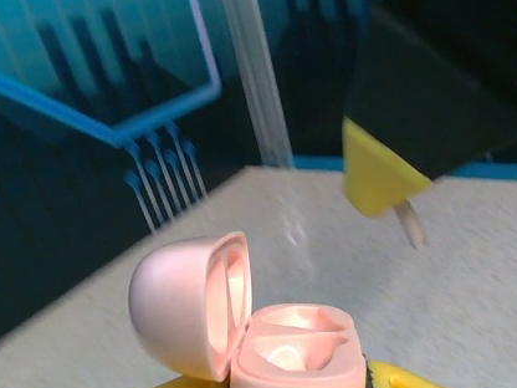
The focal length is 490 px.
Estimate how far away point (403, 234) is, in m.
0.545
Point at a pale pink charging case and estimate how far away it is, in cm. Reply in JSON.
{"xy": [305, 386], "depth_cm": 6.3}
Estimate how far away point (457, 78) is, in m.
0.136
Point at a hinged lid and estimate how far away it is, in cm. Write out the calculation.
Location: (190, 299)
Endpoints: (186, 242), (195, 377)
Size in the image = sqrt((195 - 186)^2 + (377 - 242)^2) = 135 px
Real size ≈ 2.0 cm
Depth = focal length * real size / size in the image = 490 * 2.0 / 135 = 7.3 cm
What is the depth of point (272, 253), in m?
0.571
